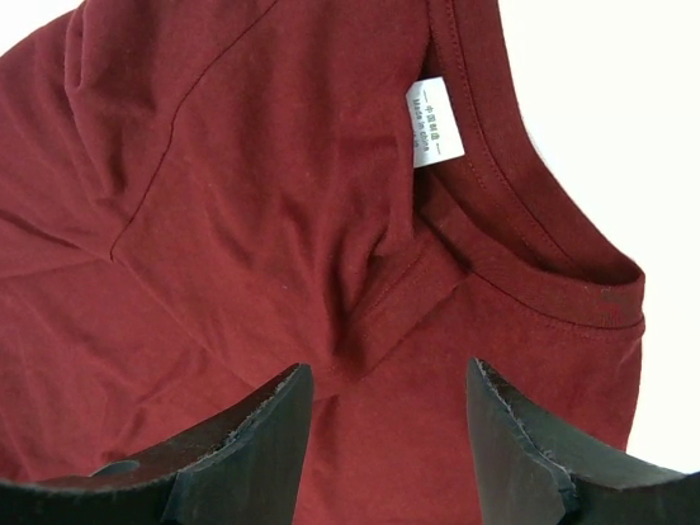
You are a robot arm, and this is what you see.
From the middle of the image, which direction, left or right, should a sideways sweep go so that it reaches the border having never met the collar? Answer: left
Where should a robot be, left or right of the collar, to push it away from the side edge of the picture it's nearest? Answer: right
